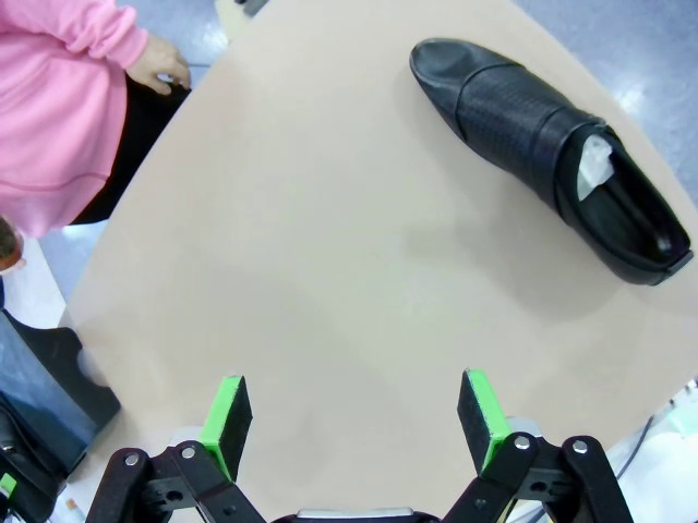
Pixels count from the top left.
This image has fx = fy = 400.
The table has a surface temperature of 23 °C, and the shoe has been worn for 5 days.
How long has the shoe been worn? 5 days
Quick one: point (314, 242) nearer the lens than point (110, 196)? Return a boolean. true
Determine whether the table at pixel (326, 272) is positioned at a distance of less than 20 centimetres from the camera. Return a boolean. false
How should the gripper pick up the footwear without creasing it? Gently, by the sides near the heel.
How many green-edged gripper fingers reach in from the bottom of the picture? There are two.
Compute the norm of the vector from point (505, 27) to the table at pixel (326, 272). Roughly 29.4 centimetres in a straight line.
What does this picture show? A black shoe lies on a beige table in front of a two-jawed gripper, with a person in a pink top standing at the left.
